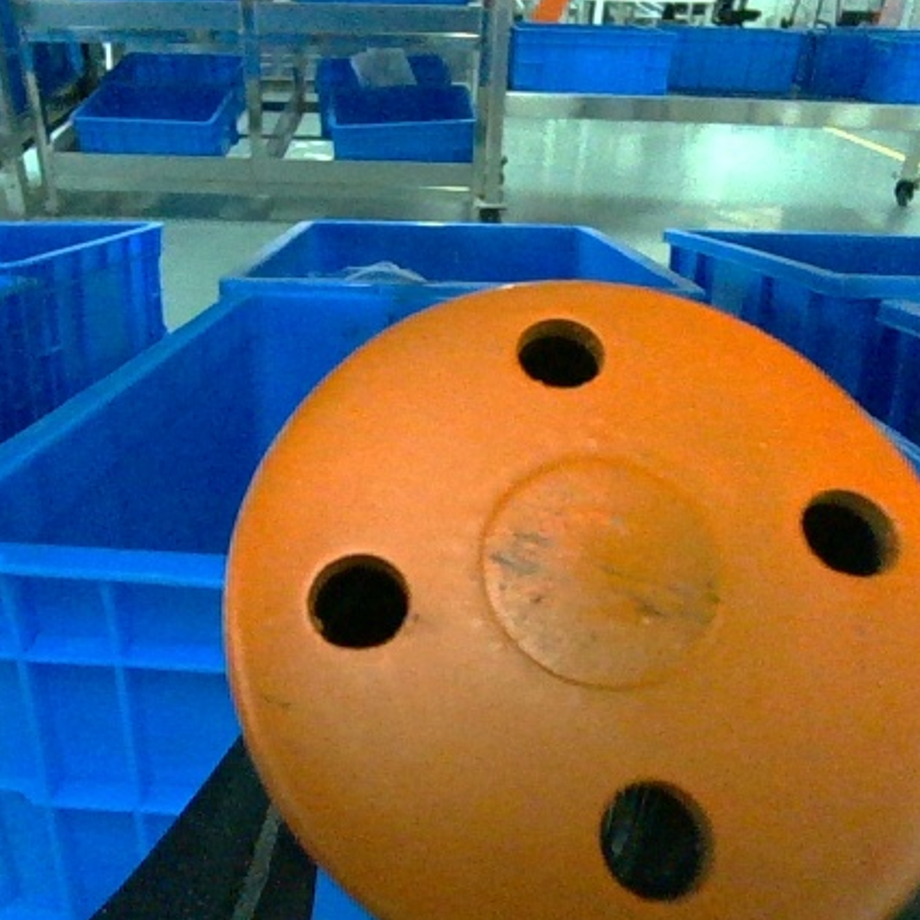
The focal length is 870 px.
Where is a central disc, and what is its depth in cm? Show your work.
Location: (597, 552)
Opposite edges: (510, 495), (690, 645)
Size in the image = √((690 − 510)² + (645 − 495)²) = 234 px
Real size ≈ 2.0 cm
Depth = focal length × real size / size in the image = 870 × 2.0 / 234 = 7.4 cm
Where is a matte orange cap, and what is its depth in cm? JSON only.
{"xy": [604, 619], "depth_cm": 7.4}
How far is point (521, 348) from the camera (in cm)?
8.1
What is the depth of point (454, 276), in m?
1.047
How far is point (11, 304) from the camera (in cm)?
61.3
